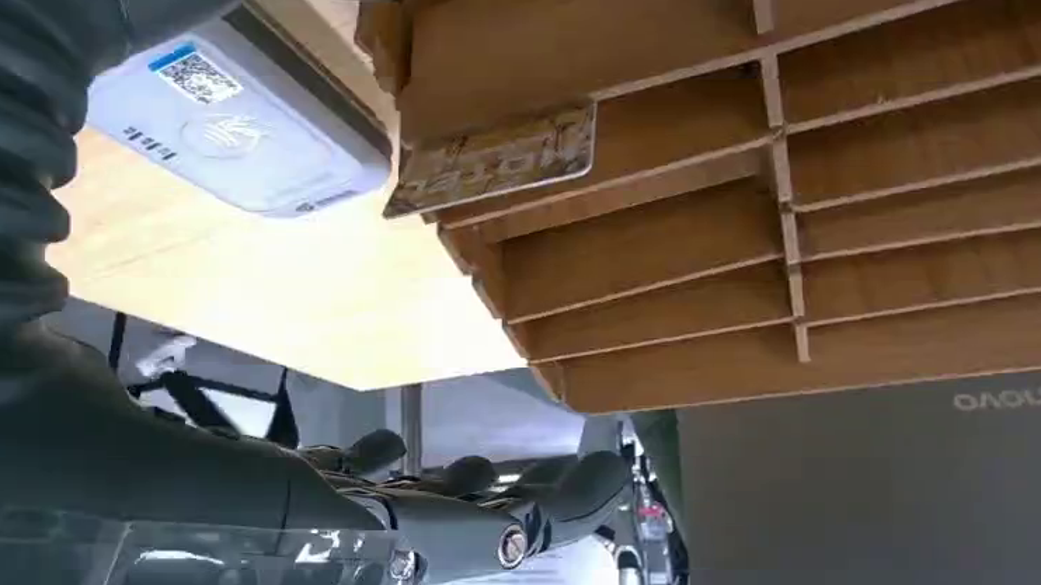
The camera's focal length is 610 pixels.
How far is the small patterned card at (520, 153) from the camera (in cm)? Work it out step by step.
True size ≈ 5.3 cm
Edge pixels: (398, 181), (595, 136)
Size in pixels = √((595 - 398)² + (181 - 136)²) = 202 px
Depth = focal length × true size / size in pixels = 610 × 5.3 / 202 = 16.0 cm
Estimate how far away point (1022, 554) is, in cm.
27.0
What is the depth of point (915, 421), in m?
0.30
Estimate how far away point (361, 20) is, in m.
0.18
